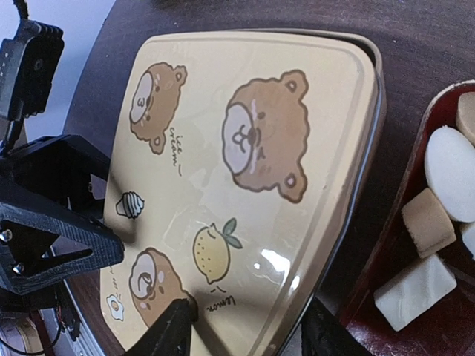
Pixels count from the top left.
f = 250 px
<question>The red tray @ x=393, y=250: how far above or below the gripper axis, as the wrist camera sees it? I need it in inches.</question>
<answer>Up 0.7 inches.</answer>
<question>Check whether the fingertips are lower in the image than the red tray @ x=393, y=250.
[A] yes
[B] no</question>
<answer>[A]</answer>
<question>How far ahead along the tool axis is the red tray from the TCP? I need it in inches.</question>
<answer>0.5 inches.</answer>
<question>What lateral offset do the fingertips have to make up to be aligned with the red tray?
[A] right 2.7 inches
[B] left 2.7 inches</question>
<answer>[A]</answer>
